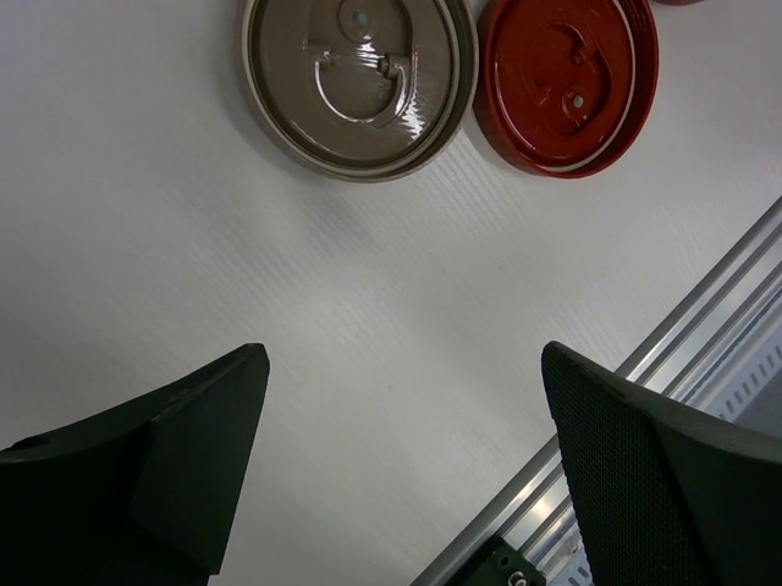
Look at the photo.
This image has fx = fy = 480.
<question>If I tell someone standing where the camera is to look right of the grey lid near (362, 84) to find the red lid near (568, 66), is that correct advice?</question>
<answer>yes</answer>
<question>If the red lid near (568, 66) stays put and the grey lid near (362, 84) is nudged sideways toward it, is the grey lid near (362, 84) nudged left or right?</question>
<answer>right</answer>
